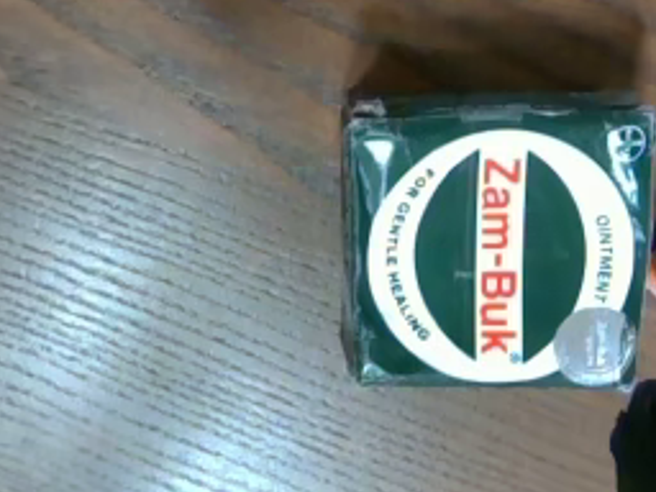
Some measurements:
<question>Is the green Zam-Buk tin more than 100 mm wide, edge to edge?
[a] No [b] Yes</question>
<answer>[a]</answer>
<question>The green Zam-Buk tin — depth?
[a] 22 mm [b] 172 mm [c] 43 mm [d] 86 mm</question>
<answer>[b]</answer>
